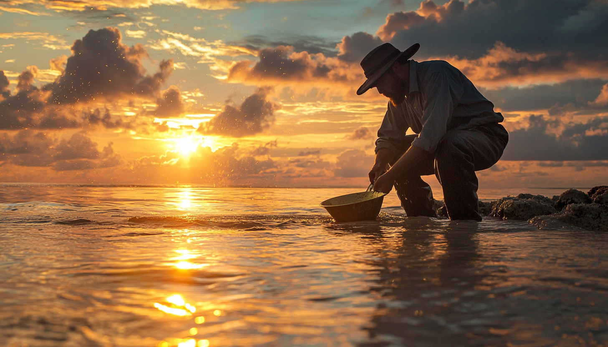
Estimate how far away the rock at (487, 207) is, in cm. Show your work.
Opposite edges: (477, 202), (496, 202)
Physical size ≈ 25.4 cm
Apparent size = 496 − 477 = 19 px
Focal length ≈ 410 px
Depth = focal length × physical size / apparent size = 410 × 25.4 / 19 = 548.1 cm
